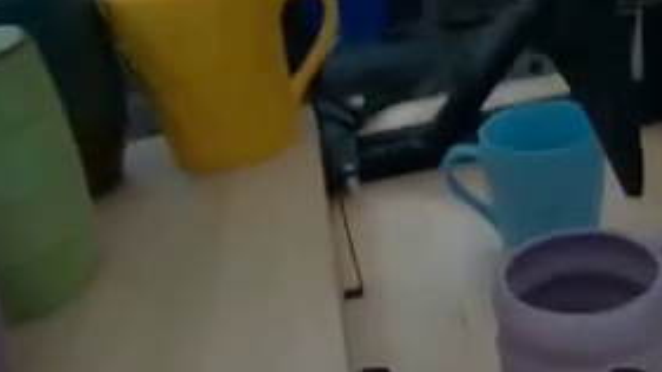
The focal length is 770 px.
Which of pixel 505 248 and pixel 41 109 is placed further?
pixel 505 248

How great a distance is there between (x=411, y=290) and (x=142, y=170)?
20.3 centimetres

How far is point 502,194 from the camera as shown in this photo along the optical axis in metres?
0.52

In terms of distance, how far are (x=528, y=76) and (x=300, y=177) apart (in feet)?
1.65

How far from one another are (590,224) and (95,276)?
12.92 inches

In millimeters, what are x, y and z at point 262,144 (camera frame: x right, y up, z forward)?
(-35, 21, 431)

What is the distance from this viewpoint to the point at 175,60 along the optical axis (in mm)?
402

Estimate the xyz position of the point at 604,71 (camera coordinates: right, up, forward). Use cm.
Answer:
(10.5, 4.4, 28.9)

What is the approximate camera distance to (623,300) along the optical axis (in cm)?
35.5

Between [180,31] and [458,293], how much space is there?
10.11 inches

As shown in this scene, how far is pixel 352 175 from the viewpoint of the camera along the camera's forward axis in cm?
71.5

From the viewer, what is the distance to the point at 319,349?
261 mm

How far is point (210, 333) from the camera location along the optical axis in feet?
0.94

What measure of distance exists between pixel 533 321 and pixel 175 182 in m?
0.21

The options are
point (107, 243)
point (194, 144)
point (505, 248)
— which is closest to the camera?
point (107, 243)

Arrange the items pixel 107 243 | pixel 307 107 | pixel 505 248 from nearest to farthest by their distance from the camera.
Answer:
pixel 107 243
pixel 307 107
pixel 505 248

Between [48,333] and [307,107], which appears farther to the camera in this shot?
[307,107]

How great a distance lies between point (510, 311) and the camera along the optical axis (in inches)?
13.01

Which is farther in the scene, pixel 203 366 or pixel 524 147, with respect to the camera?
pixel 524 147

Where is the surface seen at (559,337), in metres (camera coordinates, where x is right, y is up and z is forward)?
(0.098, -0.065, 0.314)

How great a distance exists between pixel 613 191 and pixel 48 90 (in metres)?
0.45

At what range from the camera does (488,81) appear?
2.329 ft

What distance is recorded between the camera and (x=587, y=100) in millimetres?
303
